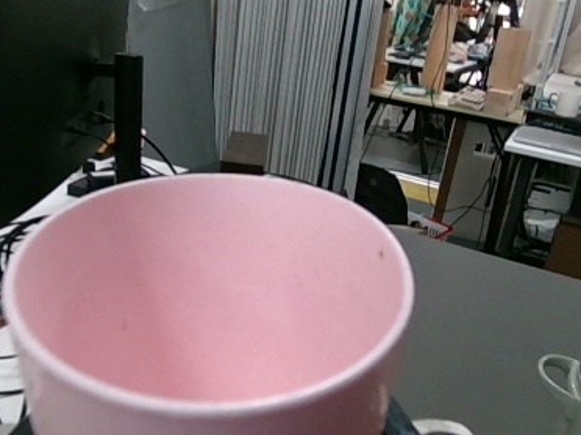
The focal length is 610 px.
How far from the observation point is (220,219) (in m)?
0.138

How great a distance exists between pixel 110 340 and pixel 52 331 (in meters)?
0.023

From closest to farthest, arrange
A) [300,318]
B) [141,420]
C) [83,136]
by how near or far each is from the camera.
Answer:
[141,420], [300,318], [83,136]

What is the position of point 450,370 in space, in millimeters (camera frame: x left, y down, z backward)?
(-207, 198, -808)

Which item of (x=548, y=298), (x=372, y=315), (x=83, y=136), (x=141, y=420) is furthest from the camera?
(x=548, y=298)

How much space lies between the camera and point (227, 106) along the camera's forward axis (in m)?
2.610

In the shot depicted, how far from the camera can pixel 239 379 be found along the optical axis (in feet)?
0.503

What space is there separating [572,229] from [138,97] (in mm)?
2120

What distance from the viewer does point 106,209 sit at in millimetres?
125

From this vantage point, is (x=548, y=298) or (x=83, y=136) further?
(x=548, y=298)

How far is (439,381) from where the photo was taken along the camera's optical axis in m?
0.783

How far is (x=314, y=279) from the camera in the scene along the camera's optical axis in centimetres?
13.5

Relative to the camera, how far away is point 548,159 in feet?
6.864

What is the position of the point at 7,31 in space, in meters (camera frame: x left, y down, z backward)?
(0.303, -0.198, -0.620)

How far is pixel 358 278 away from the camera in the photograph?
12.4 centimetres

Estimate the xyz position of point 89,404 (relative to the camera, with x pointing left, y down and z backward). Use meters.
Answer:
(0.027, 0.025, -0.081)

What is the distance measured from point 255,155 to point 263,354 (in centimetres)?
105.6

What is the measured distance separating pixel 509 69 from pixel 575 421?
2196 mm

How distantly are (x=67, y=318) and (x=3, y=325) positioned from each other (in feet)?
2.428

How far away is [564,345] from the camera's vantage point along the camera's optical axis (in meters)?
0.899

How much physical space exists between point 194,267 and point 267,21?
7.875ft

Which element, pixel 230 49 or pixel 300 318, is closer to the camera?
pixel 300 318

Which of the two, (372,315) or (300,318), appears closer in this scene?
(372,315)
